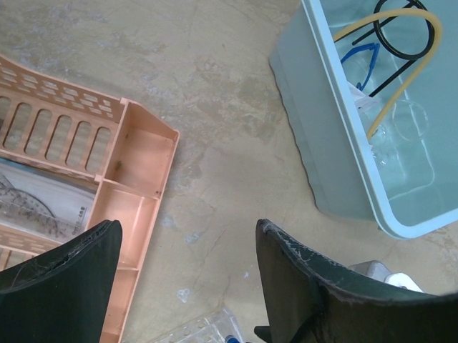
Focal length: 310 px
Question: How much more must the gripper move forward for its fingers to be level with the teal bin located at (x=414, y=182), in cm?
Answer: 21.3 centimeters

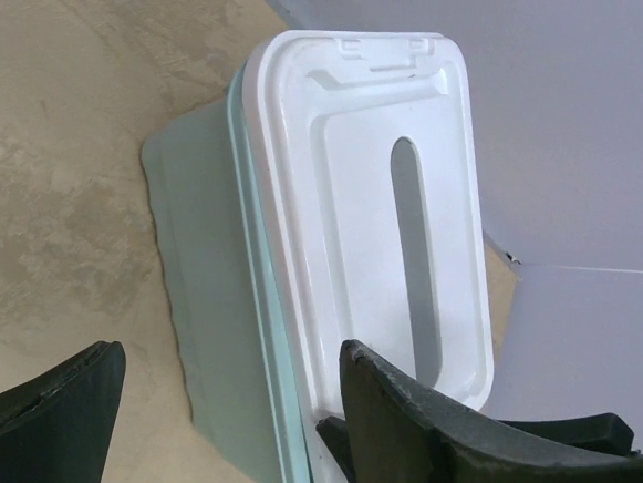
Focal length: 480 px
Question: How much more must the gripper move forward for its fingers to be level with the teal bin located at (x=197, y=154), in cm?
Answer: 14.8 centimeters

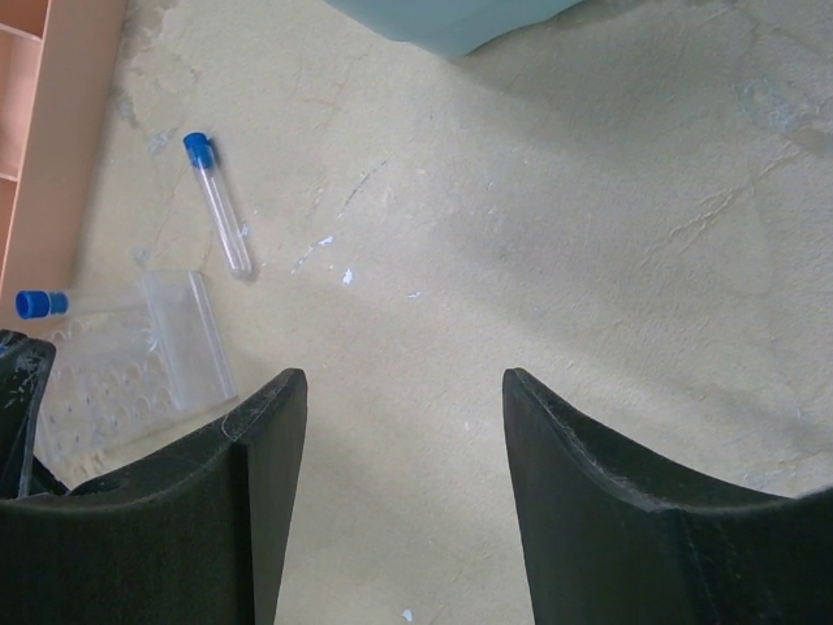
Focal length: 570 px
Question: How much more must the gripper move forward for its fingers to be level with the teal bin located at (x=447, y=26), in cm?
Answer: 13.2 centimeters

